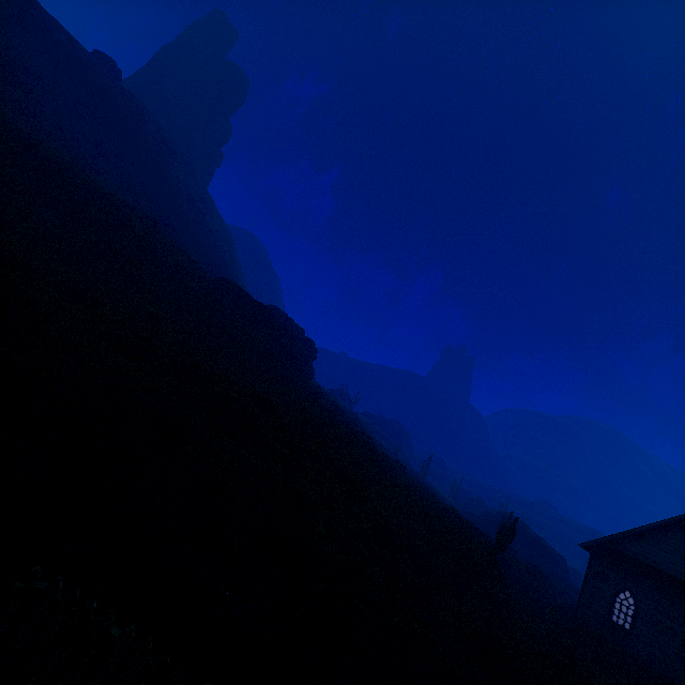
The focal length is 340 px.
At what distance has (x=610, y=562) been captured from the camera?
67.9 feet

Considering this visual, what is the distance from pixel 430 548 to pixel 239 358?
17361 millimetres

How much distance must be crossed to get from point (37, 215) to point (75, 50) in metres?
32.7

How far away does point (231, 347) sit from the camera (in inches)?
1009

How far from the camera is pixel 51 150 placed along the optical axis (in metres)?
24.5

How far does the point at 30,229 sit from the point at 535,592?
42431mm

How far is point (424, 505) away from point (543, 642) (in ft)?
27.5

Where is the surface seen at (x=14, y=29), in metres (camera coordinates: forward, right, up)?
(30.00, -28.73, 27.42)

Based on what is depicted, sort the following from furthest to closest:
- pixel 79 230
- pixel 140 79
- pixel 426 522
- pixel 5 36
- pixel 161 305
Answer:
pixel 140 79, pixel 5 36, pixel 161 305, pixel 79 230, pixel 426 522

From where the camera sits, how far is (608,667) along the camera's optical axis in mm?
17344

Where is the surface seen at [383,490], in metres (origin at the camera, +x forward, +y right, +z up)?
(19.53, 2.35, -8.45)

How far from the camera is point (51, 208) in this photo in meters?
19.6

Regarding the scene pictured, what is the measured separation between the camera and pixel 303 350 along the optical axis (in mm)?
42438

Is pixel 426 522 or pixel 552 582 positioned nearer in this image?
pixel 426 522

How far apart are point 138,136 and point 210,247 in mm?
15775

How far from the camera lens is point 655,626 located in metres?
18.4

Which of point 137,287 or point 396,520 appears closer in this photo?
point 396,520

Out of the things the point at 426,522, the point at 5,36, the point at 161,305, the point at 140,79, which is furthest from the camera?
the point at 140,79

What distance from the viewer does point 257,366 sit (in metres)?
27.2

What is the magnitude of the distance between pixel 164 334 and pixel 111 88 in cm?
4156

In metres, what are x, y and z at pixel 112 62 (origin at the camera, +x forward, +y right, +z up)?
(42.94, -28.78, 35.09)

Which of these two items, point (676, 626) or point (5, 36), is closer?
point (676, 626)

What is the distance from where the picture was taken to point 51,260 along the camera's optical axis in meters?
16.4
